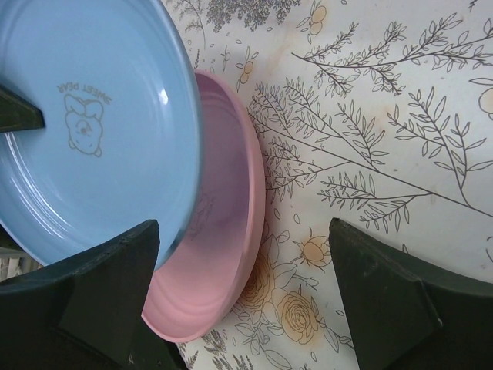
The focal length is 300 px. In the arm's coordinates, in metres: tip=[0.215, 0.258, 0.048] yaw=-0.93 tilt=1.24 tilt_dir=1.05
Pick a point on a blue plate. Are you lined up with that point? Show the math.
Blue plate: pixel (112, 163)
Where the gripper would land if lowered straight down: (293, 229)
Gap right in the picture: about -0.075 m
Gap up in the picture: about 0.040 m
Picture right, in the arm's axes = (cos(yaw), sin(yaw)) = (cos(-0.93), sin(-0.93)) = (0.598, -0.802)
Picture up, in the arm's axes = (-sin(yaw), cos(yaw)) = (0.802, 0.598)
Move = gap right * picture right + gap up * picture up = -0.075 * (0.598, -0.802) + 0.040 * (0.802, 0.598) = (-0.013, 0.084) m
Goal = tip + move = (0.215, 0.258) + (-0.013, 0.084) = (0.202, 0.342) m
Length of the move = sqrt((-0.013)^2 + 0.084^2) = 0.085 m
Lined up (within 0.02 m)? 0.085 >= 0.02, so no
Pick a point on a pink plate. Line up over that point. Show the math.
Pink plate: pixel (196, 288)
Where the gripper would land if lowered straight down: (293, 229)
Gap right in the picture: about -0.099 m
Gap up in the picture: about -0.043 m
Picture right, in the arm's axes = (cos(yaw), sin(yaw)) = (cos(-0.93), sin(-0.93)) = (0.598, -0.802)
Picture up, in the arm's axes = (-sin(yaw), cos(yaw)) = (0.802, 0.598)
Move = gap right * picture right + gap up * picture up = -0.099 * (0.598, -0.802) + (-0.043) * (0.802, 0.598) = (-0.094, 0.054) m
Goal = tip + move = (0.215, 0.258) + (-0.094, 0.054) = (0.121, 0.312) m
Length of the move = sqrt((-0.094)^2 + 0.054^2) = 0.108 m
Lined up before moving (within 0.02 m)? 0.108 >= 0.02, so no
